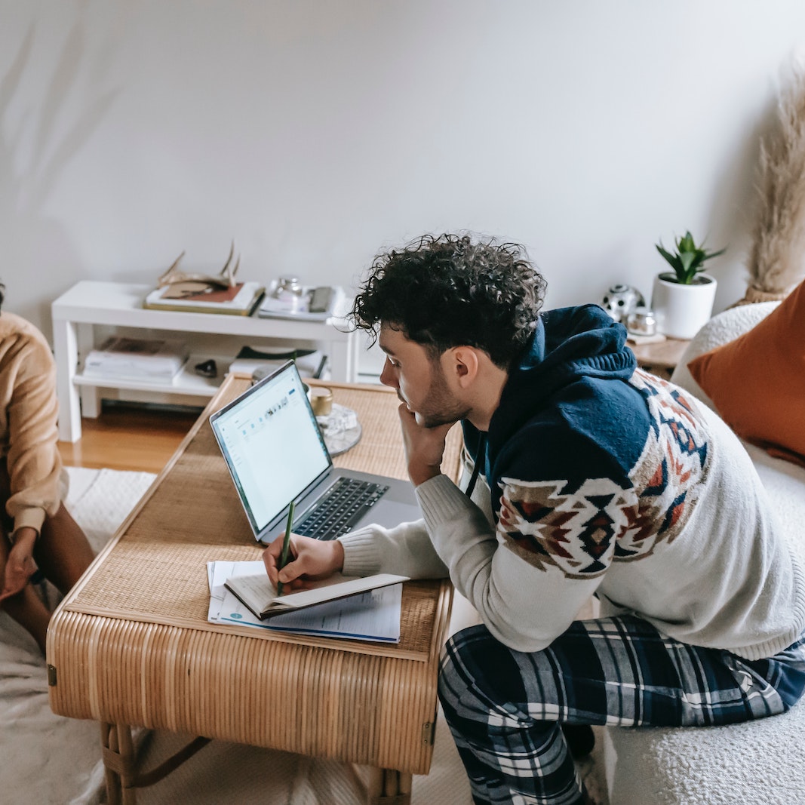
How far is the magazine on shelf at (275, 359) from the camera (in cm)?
306.4
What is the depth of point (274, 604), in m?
1.346
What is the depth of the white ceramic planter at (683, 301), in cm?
281.2
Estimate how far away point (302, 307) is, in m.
2.953
